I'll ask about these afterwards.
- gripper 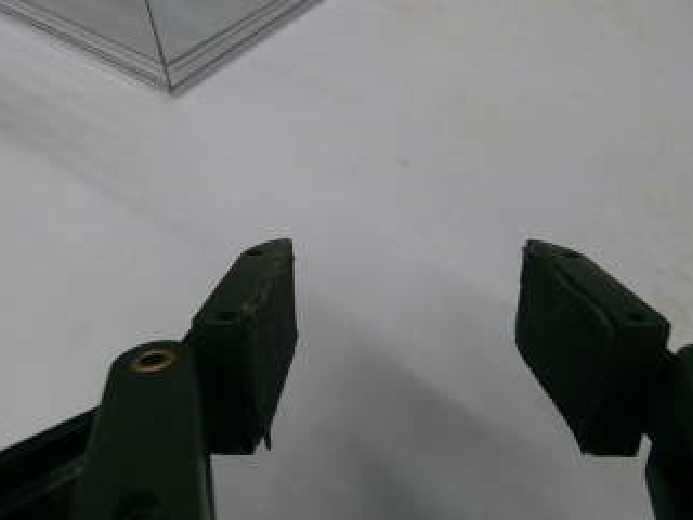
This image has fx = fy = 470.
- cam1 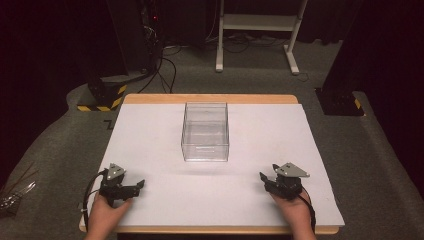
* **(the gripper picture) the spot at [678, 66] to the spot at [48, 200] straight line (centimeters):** 30.0
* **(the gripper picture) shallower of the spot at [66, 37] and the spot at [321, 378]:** spot at [321, 378]
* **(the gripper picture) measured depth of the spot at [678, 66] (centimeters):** 24.0
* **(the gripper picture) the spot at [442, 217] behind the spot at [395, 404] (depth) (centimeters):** 4.1
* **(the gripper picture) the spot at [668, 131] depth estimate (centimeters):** 20.6
